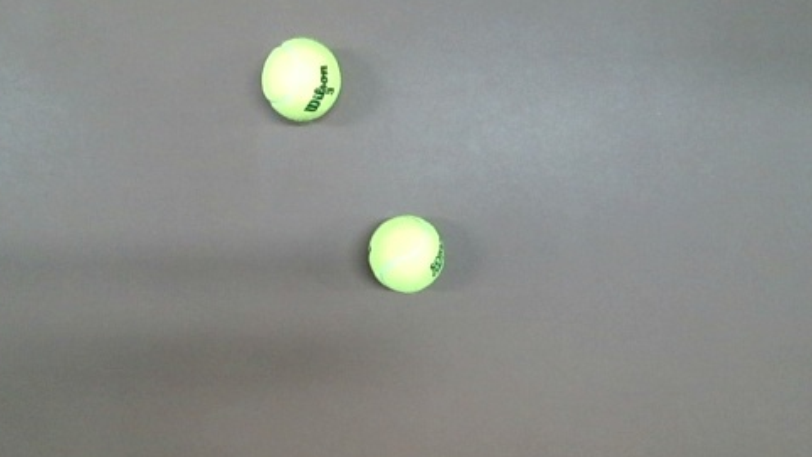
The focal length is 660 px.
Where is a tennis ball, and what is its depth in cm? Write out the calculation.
Pixel: (303, 78)
Edges: (273, 51), (330, 108)
Size in the image = √((330 − 273)² + (108 − 51)²) = 81 px
Real size ≈ 6.6 cm
Depth = focal length × real size / size in the image = 660 × 6.6 / 81 = 53.8 cm
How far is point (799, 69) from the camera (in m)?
0.592
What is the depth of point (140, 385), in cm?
63.6
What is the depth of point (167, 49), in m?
0.595
